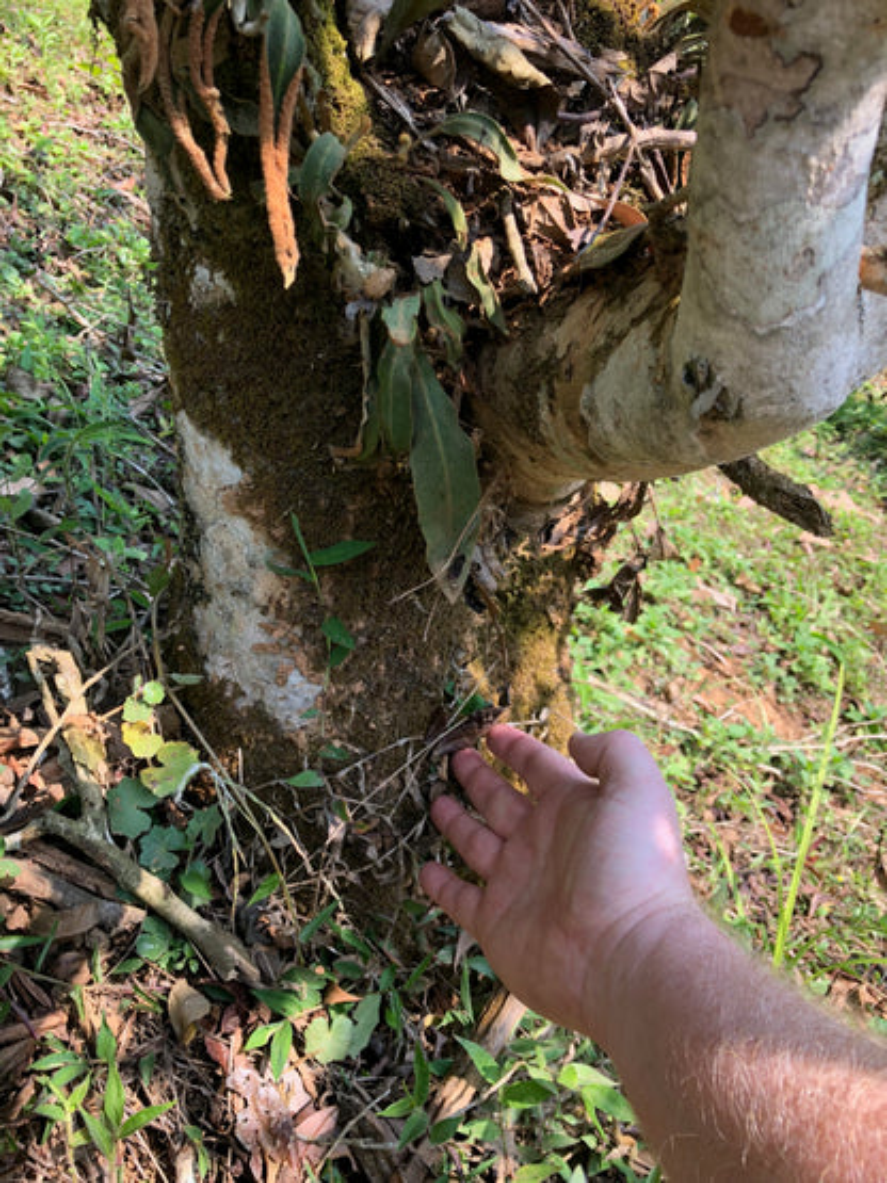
- true width of the large leaf on trunk at (444, 480): 0.040 m
- the large leaf on trunk at (444, 480) distance to camera: 0.712 m
